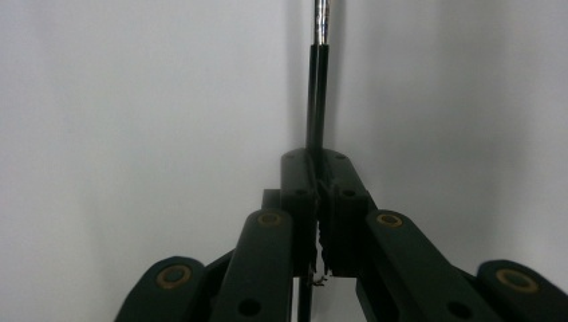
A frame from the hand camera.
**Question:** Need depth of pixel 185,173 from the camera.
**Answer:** 12.0 centimeters

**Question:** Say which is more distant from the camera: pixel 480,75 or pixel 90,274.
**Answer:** Pixel 90,274

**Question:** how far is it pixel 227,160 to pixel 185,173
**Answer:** 1.8 centimeters

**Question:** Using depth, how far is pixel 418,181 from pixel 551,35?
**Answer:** 6.9 centimeters

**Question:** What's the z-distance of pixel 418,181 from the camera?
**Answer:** 11.8 centimeters

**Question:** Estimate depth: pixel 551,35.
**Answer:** 10.5 centimeters

